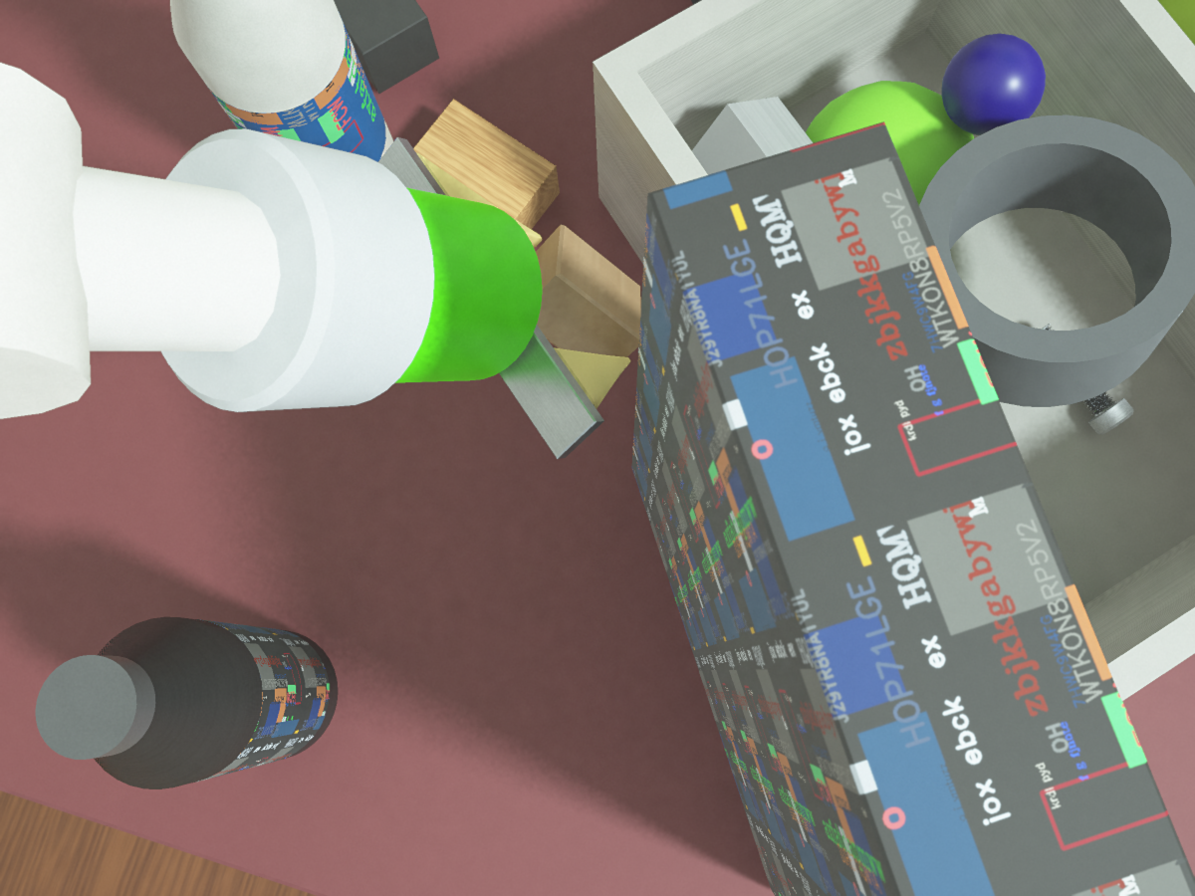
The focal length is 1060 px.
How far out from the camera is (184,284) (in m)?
0.239

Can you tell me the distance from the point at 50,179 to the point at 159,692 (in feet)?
0.594

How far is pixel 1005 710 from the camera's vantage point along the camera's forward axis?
190mm

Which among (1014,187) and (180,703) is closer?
(180,703)

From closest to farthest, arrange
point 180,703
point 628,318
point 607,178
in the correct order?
point 180,703 → point 628,318 → point 607,178

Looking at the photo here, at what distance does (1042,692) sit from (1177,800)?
34.4 cm

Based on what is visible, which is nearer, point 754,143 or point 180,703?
point 180,703

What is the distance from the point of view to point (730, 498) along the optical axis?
230 millimetres

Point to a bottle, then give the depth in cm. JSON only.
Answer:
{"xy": [188, 701], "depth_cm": 34.1}

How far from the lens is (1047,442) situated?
0.496 m

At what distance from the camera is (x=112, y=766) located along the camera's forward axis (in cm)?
34.4

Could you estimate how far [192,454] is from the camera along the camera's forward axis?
0.507m

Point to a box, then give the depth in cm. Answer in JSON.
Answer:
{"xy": [872, 554], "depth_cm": 19.7}

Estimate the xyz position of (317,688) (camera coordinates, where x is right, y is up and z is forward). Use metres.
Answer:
(-0.119, -0.102, 0.450)

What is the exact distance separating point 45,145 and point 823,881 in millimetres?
250

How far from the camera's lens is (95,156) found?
1.772 feet

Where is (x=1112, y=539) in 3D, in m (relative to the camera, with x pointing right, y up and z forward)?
(0.236, -0.042, 0.487)

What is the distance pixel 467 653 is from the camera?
1.591ft

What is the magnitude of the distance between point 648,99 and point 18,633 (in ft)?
1.220
